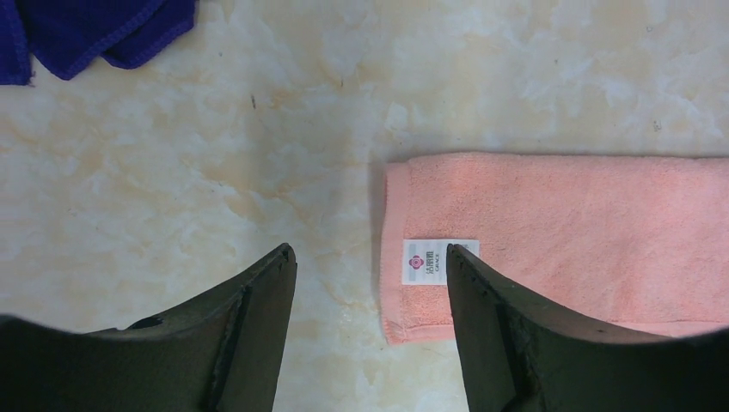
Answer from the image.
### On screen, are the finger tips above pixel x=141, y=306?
Yes

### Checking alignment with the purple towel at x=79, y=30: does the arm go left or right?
Left

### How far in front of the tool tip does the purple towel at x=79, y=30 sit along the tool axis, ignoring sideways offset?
Approximately 13.2 cm

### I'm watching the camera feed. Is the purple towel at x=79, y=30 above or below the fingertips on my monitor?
Above

